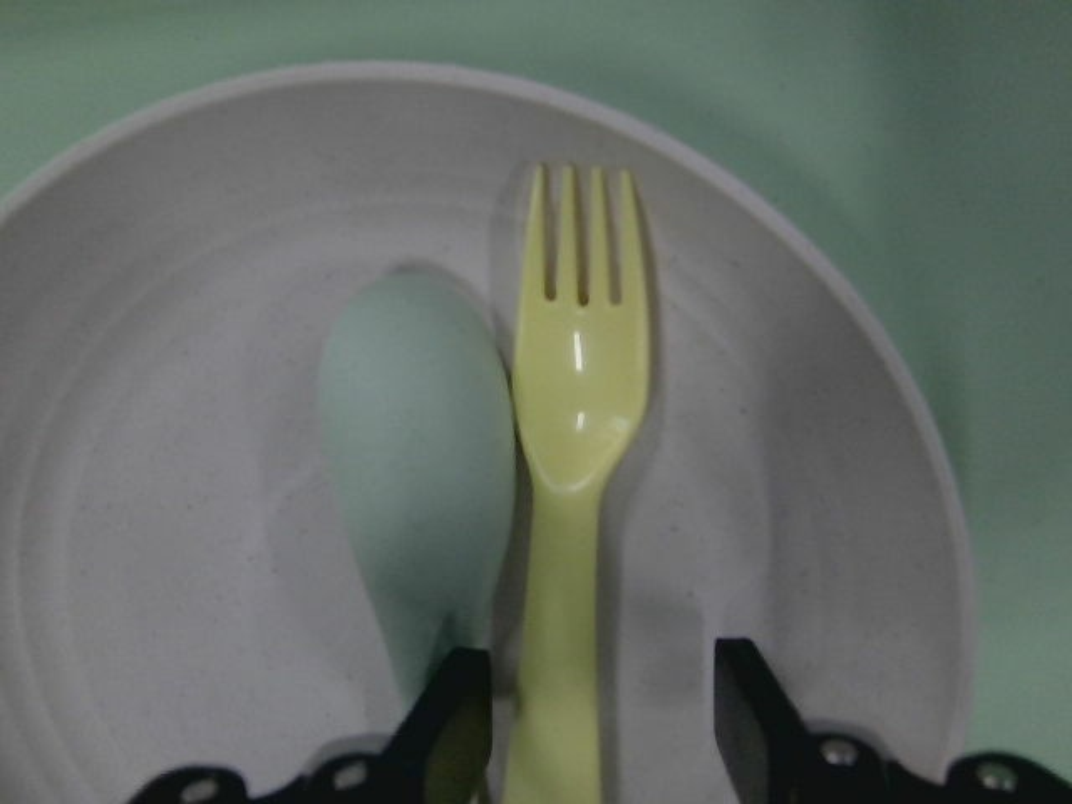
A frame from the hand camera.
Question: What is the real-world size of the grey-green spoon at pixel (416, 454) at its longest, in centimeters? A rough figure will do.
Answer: I'd put the grey-green spoon at pixel (416, 454) at 7 cm.

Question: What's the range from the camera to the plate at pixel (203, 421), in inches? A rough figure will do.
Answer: 6 in from the camera.

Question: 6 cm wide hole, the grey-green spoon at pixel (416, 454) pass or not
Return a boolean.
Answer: true

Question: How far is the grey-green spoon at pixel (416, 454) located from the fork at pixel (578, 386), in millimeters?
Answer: Roughly 33 mm in a straight line.

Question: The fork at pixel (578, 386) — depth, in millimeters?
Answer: The camera is 148 mm from the fork at pixel (578, 386).

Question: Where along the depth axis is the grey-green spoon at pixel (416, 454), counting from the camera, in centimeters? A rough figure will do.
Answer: Looks like 14 cm.

